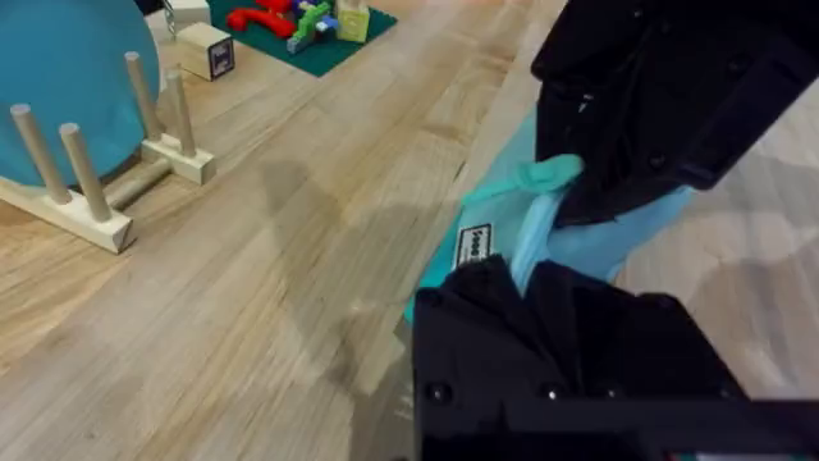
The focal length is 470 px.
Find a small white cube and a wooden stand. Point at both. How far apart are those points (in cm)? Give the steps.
Small white cube: pixel (206, 53), depth ~ 35.5 cm
Wooden stand: pixel (86, 170), depth ~ 22.0 cm
Gap in the image plane ~ 10.8 cm
Depth gap = 35.5 - 22.0 = 13.5 cm
Total distance = sqrt(gap in the image plane**2 + depth gap**2) = sqrt(10.8**2 + 13.5**2) = 17.3 cm
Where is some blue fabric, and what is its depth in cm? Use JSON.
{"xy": [480, 243], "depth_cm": 22.1}
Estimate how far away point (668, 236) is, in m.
0.363
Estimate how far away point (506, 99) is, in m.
0.453
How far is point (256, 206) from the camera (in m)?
0.295
